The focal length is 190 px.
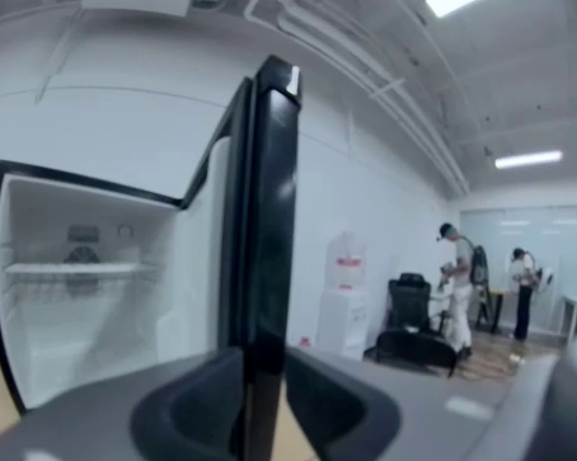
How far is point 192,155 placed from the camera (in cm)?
105.8

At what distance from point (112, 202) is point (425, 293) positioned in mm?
2689

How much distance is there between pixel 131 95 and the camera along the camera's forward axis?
84.7cm

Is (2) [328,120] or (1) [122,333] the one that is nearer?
(1) [122,333]

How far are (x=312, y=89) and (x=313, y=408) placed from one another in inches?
88.14

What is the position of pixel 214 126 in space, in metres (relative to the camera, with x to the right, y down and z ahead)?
(-0.471, -0.706, 1.149)

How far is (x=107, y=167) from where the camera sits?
0.771 meters

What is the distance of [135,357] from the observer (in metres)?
0.351

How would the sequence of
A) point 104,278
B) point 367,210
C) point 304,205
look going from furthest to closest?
point 367,210
point 304,205
point 104,278

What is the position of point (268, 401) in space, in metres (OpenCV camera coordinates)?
(-0.009, 0.106, 0.091)

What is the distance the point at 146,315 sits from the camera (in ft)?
1.487

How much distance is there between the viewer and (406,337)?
82.5 centimetres

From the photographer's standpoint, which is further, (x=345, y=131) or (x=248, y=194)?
(x=345, y=131)

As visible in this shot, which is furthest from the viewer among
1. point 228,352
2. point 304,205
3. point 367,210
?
point 367,210

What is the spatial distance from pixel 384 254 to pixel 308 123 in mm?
1630

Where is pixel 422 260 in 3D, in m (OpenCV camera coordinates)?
(2.227, 0.449, 2.871)

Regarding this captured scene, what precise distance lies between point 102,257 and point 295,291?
123.9 cm

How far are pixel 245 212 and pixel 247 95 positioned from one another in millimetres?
80

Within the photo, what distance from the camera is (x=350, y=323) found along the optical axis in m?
1.343

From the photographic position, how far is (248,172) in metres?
0.106

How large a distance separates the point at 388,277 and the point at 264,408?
249.8cm

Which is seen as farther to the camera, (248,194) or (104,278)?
(104,278)

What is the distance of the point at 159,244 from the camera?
1.473 ft
